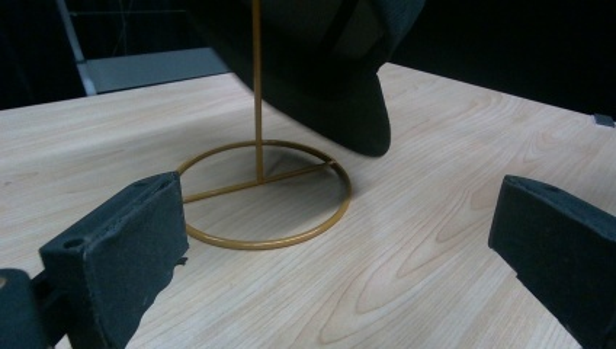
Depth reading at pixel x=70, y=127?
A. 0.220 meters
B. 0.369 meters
B
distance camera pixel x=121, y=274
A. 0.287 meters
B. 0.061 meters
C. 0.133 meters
B
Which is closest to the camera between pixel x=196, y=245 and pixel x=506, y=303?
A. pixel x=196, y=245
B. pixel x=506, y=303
B
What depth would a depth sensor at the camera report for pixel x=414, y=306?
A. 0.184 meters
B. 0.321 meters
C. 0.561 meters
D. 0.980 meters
A
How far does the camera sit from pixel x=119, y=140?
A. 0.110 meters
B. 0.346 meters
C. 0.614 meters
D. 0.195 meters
B
